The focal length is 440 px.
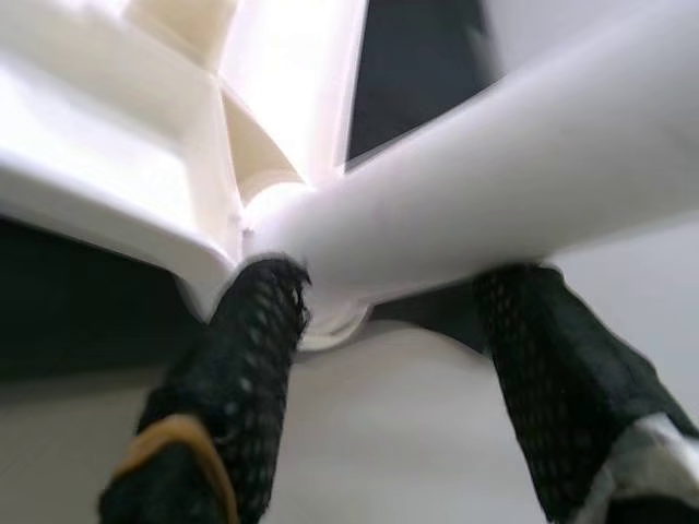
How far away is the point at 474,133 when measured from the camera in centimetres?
7.4

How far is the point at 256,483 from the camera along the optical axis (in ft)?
0.21

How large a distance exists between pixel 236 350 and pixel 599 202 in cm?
5.9

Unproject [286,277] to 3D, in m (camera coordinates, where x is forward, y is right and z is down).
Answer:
(0.086, -0.012, 0.004)

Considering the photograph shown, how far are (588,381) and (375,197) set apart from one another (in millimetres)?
49

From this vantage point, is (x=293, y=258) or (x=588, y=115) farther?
(x=293, y=258)

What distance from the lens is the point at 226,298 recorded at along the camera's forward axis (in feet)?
0.26

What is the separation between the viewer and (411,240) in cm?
8.7

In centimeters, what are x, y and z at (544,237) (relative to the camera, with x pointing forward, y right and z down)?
(7.7, 3.4, -0.3)

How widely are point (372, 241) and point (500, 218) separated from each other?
0.03 meters

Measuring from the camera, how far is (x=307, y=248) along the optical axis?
0.336 feet

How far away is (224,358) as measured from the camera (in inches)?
2.48

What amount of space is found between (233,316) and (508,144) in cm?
5.1

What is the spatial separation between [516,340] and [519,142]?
0.106 feet

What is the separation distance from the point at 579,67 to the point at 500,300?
3.9cm

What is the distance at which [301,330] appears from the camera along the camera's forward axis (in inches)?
3.45

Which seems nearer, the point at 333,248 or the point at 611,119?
the point at 611,119

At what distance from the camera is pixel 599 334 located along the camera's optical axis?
2.53 inches

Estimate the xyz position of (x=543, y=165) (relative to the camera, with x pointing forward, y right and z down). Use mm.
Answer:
(67, 29, -14)

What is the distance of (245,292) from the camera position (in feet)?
0.26
